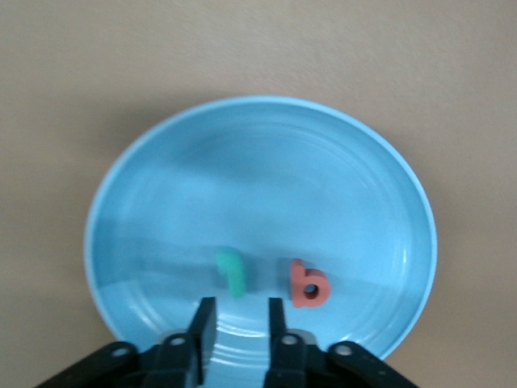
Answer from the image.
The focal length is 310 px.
(1) How far must the fingertips go to be at the blue plate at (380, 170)? Roughly is fine.
Solution: 4 inches
